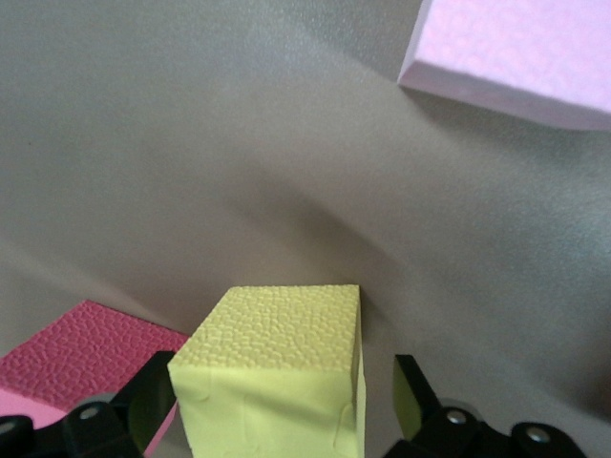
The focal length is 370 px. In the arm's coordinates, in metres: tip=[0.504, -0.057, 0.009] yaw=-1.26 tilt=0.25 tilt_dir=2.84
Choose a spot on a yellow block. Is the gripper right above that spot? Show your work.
Yellow block: pixel (268, 381)
Going straight down, the gripper lands at: (285, 372)
Error right in the picture ≈ 0.005 m (measured in the arm's xy plane; from this camera angle, the point appears left of the landing spot)
Error up in the picture ≈ 0.030 m (measured in the arm's xy plane; from this camera angle, the point appears below the landing spot)
Picture right, in the arm's axes = (cos(yaw), sin(yaw)) = (cos(-1.26), sin(-1.26)) = (0.306, -0.952)
Picture up, in the arm's axes = (-sin(yaw), cos(yaw)) = (0.952, 0.306)
Move = error right × picture right + error up × picture up = 0.005 × (0.306, -0.952) + 0.030 × (0.952, 0.306) = (0.030, 0.004) m
Goal = tip + move = (0.504, -0.057) + (0.030, 0.004) = (0.534, -0.053) m
Length of the move = √(0.030² + 0.004²) = 0.030 m
Lined up (within 0.02 m)? 0.030 ≥ 0.02, so no
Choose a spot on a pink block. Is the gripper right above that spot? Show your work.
Pink block: pixel (529, 59)
Going straight down, the gripper lands at: (285, 372)
Error right in the picture ≈ 0.065 m
Error up in the picture ≈ 0.119 m
Picture right, in the arm's axes = (cos(yaw), sin(yaw)) = (cos(-1.26), sin(-1.26)) = (0.306, -0.952)
Picture up, in the arm's axes = (-sin(yaw), cos(yaw)) = (0.952, 0.306)
Move = error right × picture right + error up × picture up = 0.065 × (0.306, -0.952) + 0.119 × (0.952, 0.306) = (0.133, -0.025) m
Goal = tip + move = (0.504, -0.057) + (0.133, -0.025) = (0.637, -0.082) m
Length of the move = √(0.133² + (-0.025)²) = 0.135 m
Lined up (within 0.02 m)? 0.135 ≥ 0.02, so no
